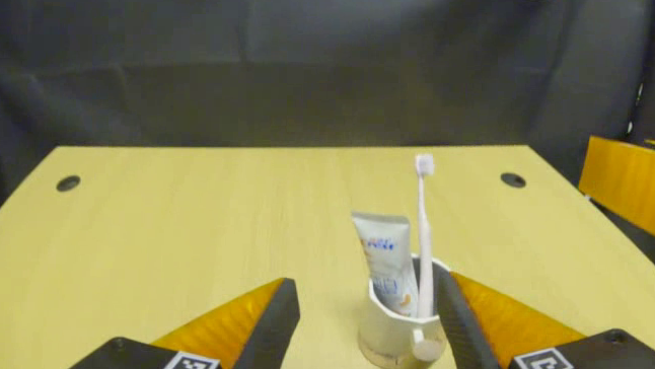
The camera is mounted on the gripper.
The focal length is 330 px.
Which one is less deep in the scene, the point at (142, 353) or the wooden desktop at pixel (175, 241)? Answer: The point at (142, 353)
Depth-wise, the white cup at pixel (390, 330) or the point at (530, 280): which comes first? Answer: The white cup at pixel (390, 330)
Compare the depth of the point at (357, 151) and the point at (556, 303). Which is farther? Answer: The point at (357, 151)
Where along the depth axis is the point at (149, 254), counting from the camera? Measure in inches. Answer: 16.8in
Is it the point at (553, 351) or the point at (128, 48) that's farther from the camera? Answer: The point at (128, 48)
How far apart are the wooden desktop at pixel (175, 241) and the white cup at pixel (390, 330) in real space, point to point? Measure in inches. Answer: 13.7in
